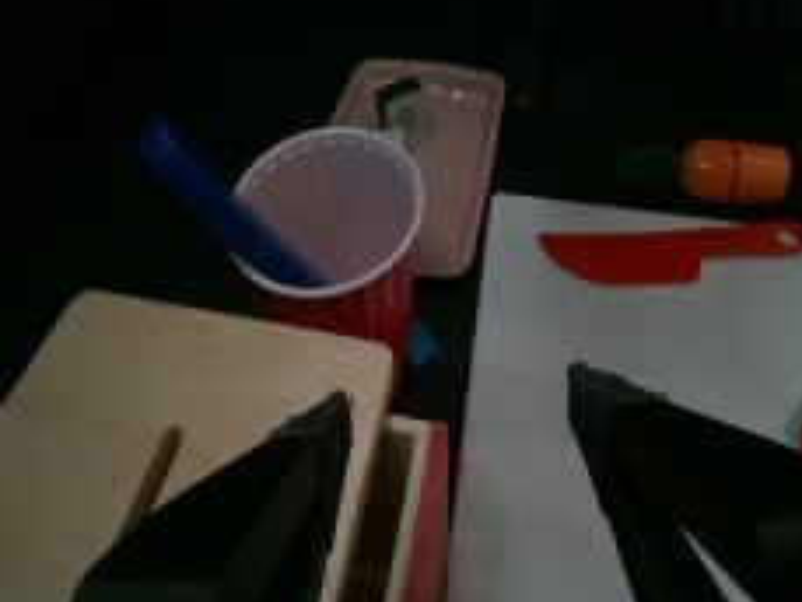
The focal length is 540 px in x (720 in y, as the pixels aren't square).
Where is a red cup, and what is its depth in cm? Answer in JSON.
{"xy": [351, 201], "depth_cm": 28.9}
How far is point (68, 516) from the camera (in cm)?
16.9
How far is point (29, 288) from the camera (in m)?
0.360
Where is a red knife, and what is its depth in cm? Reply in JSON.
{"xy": [667, 257], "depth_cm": 35.5}
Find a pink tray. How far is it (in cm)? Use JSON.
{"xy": [457, 159], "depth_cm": 41.7}
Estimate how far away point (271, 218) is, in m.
0.271
